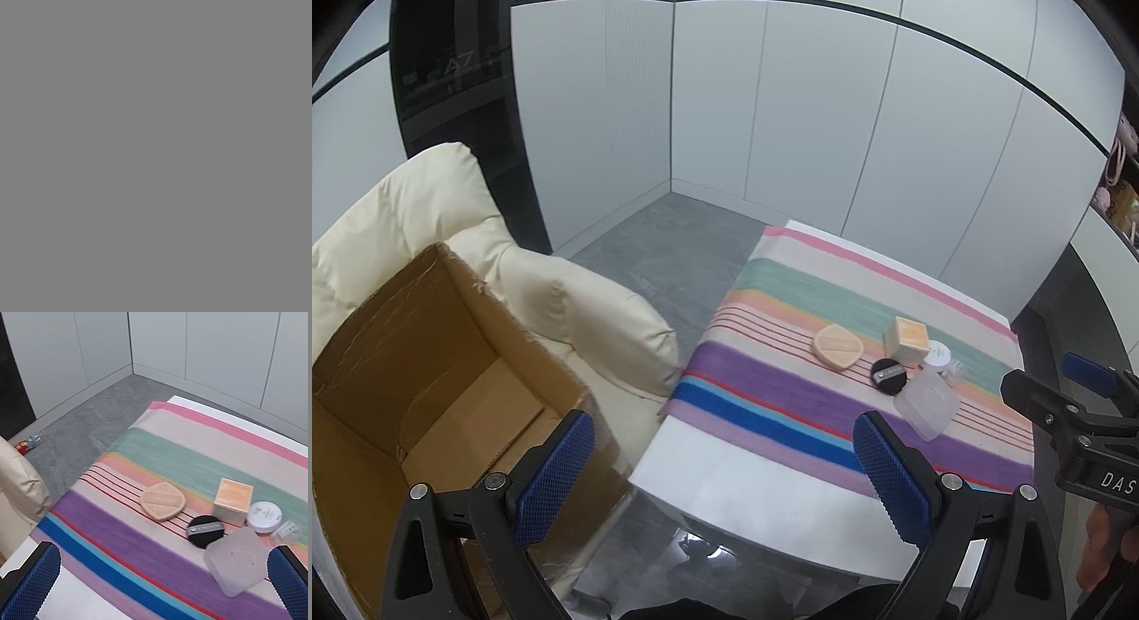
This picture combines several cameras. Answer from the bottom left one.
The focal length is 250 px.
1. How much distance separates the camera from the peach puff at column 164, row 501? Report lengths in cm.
38.3 cm
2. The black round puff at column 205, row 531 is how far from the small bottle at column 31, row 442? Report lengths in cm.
111.0 cm
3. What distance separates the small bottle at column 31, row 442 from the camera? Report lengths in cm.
114.5 cm
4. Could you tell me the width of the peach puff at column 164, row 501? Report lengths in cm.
6.8 cm
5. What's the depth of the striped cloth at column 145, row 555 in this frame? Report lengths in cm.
34.2 cm
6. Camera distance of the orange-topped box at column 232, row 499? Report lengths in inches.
13.7 in
